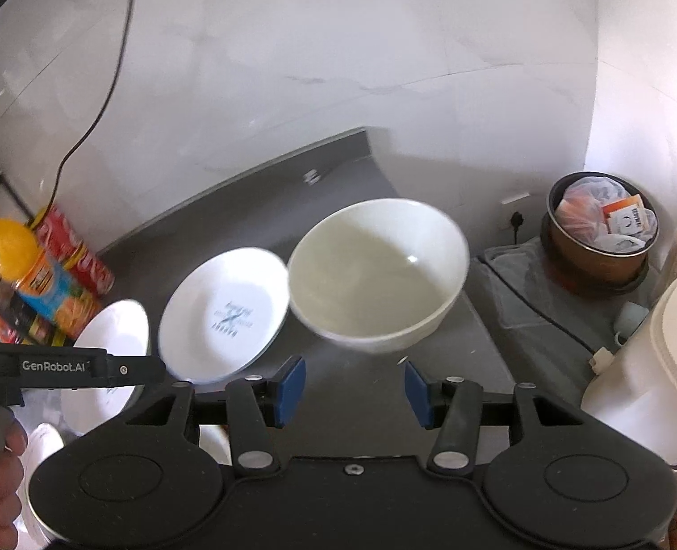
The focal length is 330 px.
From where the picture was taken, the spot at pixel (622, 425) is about 10.7 in away.
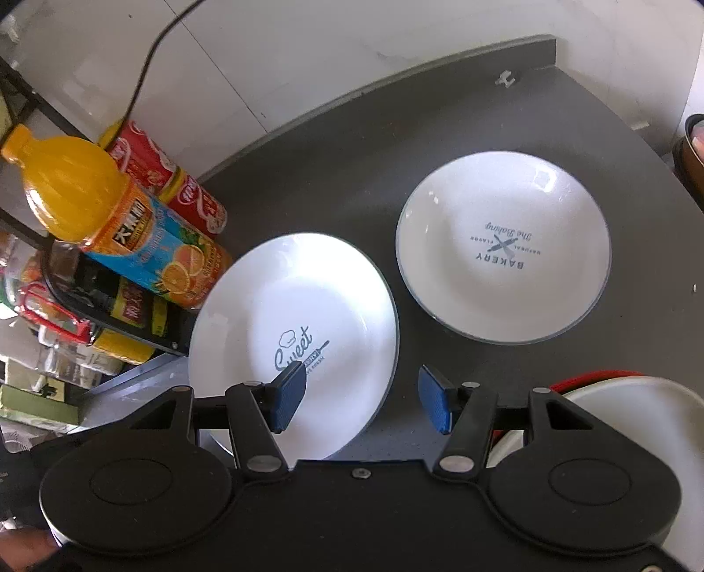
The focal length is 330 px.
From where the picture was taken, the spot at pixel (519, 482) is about 1.9 in away.
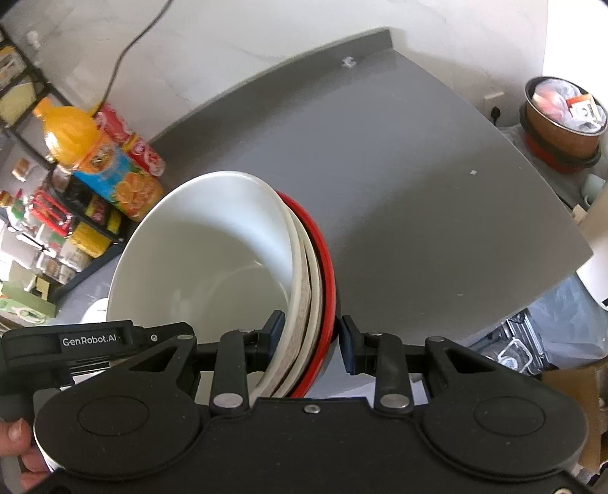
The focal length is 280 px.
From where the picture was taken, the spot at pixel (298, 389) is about 4.1 in away.
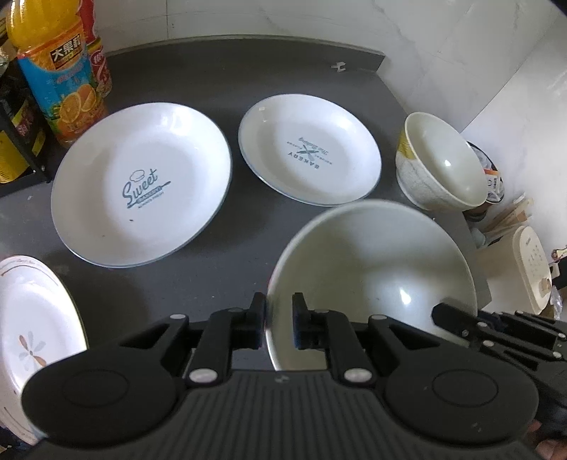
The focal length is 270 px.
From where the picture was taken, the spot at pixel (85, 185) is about 9.4 in away.
